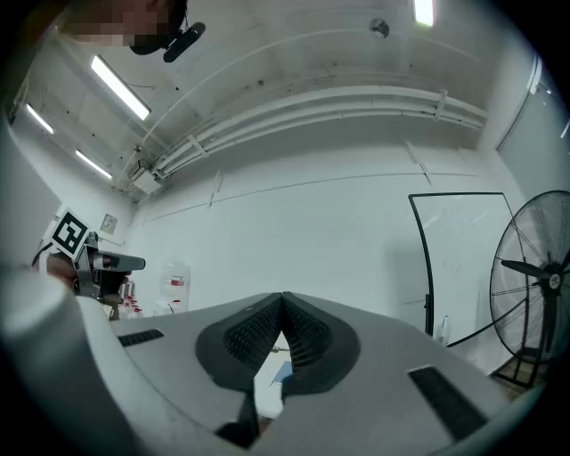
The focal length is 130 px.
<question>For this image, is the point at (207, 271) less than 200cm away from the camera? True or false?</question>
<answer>True</answer>
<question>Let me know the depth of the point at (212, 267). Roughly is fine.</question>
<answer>Looks like 129cm.</answer>
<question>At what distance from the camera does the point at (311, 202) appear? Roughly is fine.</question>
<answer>Looks like 122cm.</answer>
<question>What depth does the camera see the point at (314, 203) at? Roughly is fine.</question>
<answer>Roughly 121cm.</answer>
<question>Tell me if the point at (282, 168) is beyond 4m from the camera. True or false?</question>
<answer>False</answer>
